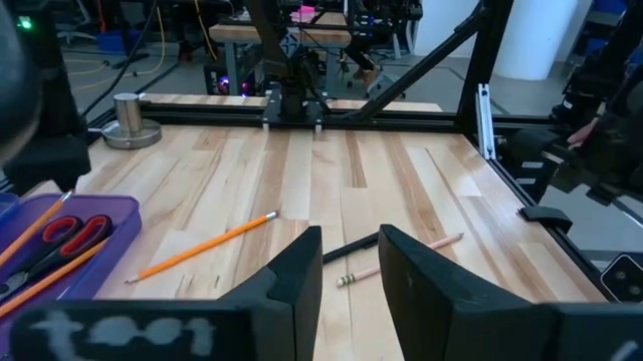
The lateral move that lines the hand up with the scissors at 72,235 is 303 mm left.
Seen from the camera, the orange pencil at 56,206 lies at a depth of 371 mm.
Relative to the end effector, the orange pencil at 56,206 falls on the left.
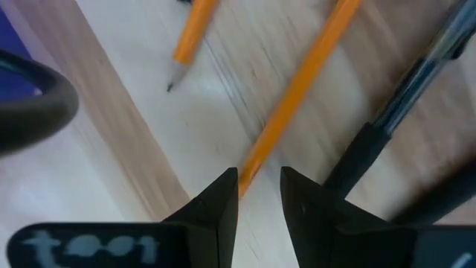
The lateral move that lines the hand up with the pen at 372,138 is 45 mm right.
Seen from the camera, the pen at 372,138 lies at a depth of 98 mm.
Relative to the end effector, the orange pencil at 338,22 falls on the right.
